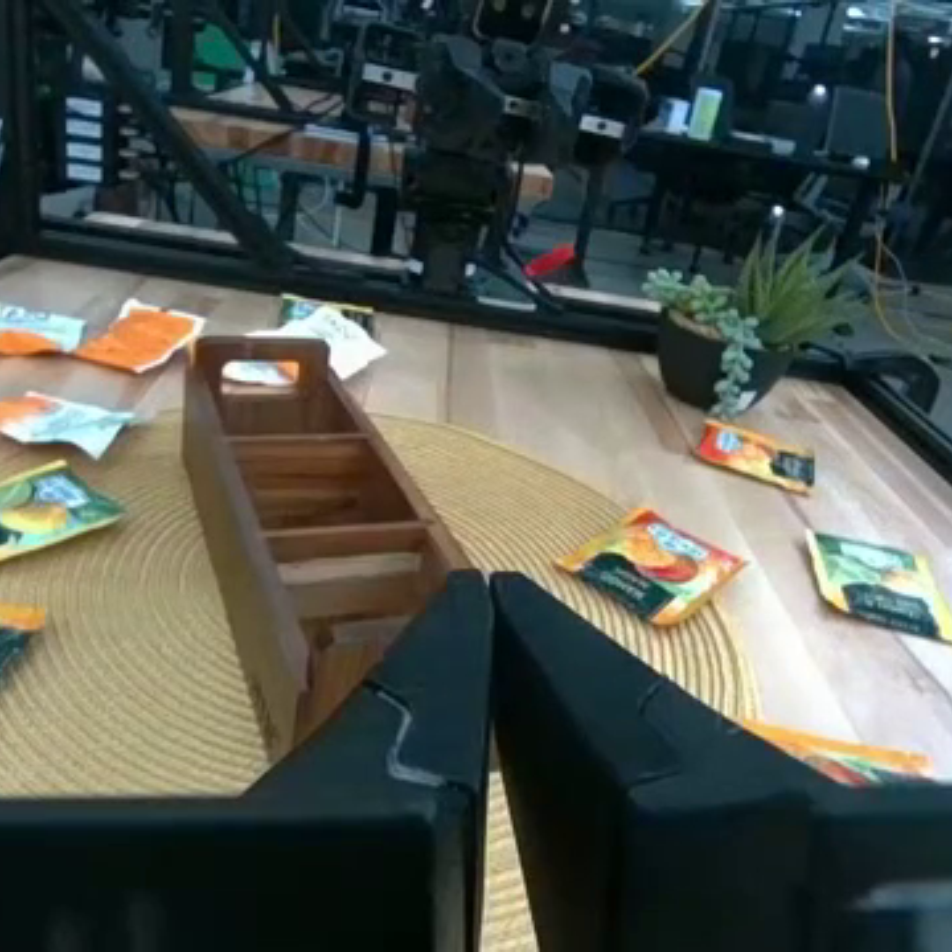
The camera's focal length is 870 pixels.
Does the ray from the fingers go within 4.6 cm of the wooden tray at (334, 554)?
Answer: no
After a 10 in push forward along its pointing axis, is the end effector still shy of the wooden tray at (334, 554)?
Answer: no
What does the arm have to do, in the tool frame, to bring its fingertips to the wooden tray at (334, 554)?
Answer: left: 4.4 cm, down: 8.8 cm, forward: 20.2 cm
